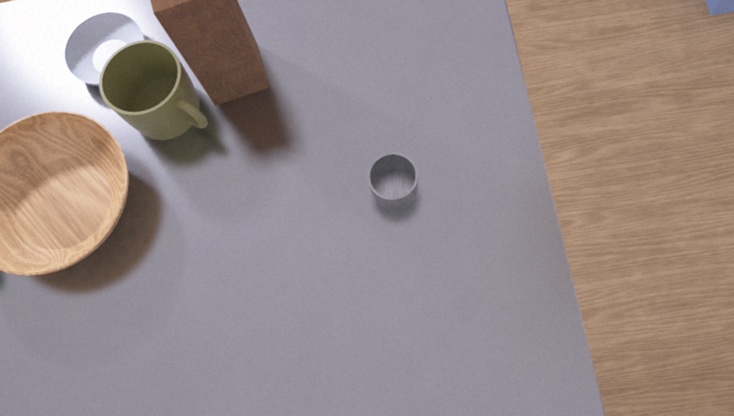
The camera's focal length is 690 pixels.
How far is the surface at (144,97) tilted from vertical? about 90°
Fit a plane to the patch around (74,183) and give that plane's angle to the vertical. about 90°
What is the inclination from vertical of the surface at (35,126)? about 30°
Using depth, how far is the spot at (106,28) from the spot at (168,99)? about 7.5 inches
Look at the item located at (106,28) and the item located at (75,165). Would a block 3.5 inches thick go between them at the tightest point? no
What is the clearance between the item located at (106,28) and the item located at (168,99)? about 0.4 inches
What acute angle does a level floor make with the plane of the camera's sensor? about 19°
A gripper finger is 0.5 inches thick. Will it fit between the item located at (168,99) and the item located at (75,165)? yes
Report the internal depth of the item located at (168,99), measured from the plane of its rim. about 2.7 inches
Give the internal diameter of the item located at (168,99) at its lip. about 3.3 inches
